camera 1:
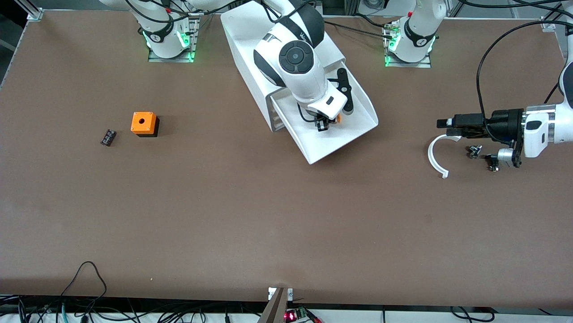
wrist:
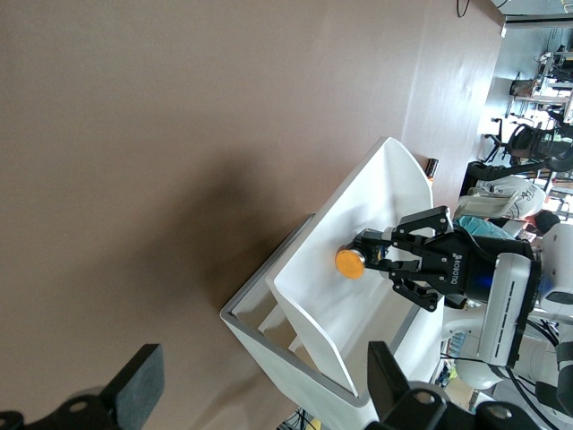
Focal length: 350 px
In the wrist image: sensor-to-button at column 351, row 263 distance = 42.0 centimeters.
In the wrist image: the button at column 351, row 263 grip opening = 3.6 centimeters.
